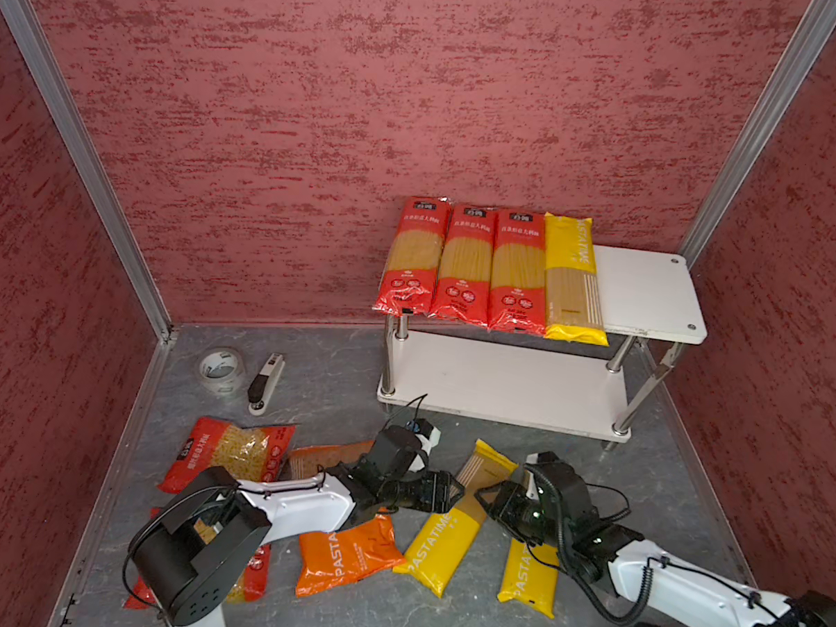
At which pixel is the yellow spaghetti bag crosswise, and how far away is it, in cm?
(572, 301), 75.7 cm
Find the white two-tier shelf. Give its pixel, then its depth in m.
(455, 369), 1.072 m
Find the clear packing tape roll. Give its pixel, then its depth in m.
(223, 369), 1.146 m
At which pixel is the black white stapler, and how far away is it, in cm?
(262, 386), 107.7 cm
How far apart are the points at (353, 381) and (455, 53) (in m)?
0.649
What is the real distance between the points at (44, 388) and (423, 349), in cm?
72.2
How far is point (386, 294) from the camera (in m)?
0.765
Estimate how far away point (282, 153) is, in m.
0.925
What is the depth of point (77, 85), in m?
0.841
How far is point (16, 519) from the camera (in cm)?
77.1
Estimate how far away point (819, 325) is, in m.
0.773
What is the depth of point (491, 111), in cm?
86.2
